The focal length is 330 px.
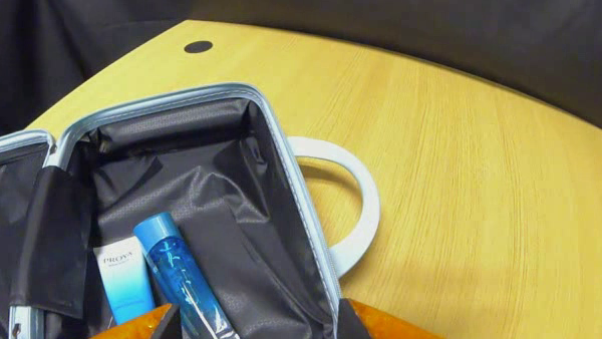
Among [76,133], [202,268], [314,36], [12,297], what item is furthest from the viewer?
[314,36]

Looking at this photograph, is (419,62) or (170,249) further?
(419,62)

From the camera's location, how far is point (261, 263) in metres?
0.258

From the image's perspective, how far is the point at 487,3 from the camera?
40.1cm

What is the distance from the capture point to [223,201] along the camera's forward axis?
299mm

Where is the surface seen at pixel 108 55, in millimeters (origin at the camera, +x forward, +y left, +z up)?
(809, 577, 407)

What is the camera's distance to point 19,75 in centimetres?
66.2

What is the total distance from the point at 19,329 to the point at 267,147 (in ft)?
0.923

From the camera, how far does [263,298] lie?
236 mm

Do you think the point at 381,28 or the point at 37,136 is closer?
the point at 37,136

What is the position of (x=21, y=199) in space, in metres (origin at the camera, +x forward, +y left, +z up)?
(0.247, 0.294, -0.035)

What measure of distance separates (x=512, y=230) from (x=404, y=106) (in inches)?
9.74

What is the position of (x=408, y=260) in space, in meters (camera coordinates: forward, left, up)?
(0.285, -0.105, -0.096)

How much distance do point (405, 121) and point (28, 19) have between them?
1.041 m

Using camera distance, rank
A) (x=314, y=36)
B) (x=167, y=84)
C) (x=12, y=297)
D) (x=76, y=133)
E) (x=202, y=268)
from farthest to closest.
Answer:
(x=314, y=36), (x=167, y=84), (x=76, y=133), (x=202, y=268), (x=12, y=297)

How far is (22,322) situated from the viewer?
5.20 inches

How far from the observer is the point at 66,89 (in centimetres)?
82.2

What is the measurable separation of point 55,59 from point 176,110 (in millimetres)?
815

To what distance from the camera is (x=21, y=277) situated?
15.5cm

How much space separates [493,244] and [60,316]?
1.329 ft

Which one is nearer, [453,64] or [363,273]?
[363,273]

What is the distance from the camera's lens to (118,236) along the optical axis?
267 mm

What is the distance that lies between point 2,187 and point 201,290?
0.915 feet
